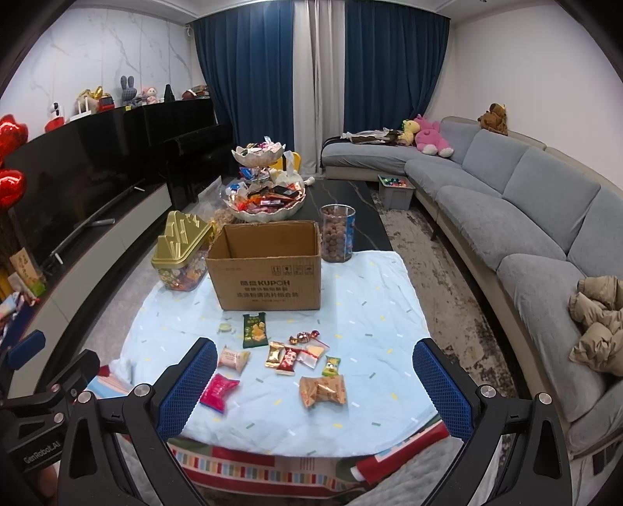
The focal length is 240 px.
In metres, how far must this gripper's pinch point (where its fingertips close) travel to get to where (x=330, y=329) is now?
0.38

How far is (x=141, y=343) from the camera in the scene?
17.51 inches

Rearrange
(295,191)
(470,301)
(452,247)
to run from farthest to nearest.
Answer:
(452,247) > (470,301) > (295,191)

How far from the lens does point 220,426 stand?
323mm

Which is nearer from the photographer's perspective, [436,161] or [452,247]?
[452,247]

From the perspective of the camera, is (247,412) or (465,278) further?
(465,278)

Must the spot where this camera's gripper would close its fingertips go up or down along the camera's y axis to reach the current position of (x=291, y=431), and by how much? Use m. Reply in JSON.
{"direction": "down", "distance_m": 0.231}

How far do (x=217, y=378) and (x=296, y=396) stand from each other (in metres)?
0.15

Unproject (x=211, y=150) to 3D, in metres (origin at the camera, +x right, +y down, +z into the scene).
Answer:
(-1.033, -1.169, 2.033)

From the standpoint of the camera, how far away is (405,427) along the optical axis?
31.6cm

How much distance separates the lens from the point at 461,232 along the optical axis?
1031 millimetres

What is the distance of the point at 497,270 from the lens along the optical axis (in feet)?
2.58

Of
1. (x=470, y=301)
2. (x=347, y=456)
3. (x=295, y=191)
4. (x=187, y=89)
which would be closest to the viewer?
(x=347, y=456)

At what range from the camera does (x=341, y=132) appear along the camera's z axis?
98.69 inches

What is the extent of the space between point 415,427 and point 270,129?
2.91 metres

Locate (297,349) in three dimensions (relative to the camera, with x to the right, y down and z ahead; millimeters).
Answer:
(-34, 158, 445)

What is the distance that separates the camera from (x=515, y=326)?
0.66 m

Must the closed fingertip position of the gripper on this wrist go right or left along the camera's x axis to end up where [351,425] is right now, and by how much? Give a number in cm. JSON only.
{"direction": "right", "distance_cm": 5.9}

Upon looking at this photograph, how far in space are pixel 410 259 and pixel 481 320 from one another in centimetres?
57.0

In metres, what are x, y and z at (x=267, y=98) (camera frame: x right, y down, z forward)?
(-0.545, -1.933, 2.199)

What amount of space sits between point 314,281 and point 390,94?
2771 mm

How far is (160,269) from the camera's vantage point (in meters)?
0.55

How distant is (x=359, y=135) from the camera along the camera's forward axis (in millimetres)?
2074

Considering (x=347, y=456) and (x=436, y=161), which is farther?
(x=436, y=161)

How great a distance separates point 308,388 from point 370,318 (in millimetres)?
221

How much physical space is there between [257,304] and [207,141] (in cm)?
212.2

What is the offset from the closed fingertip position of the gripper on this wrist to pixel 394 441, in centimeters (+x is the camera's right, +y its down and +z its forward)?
(12.4, 23.8, 16.1)
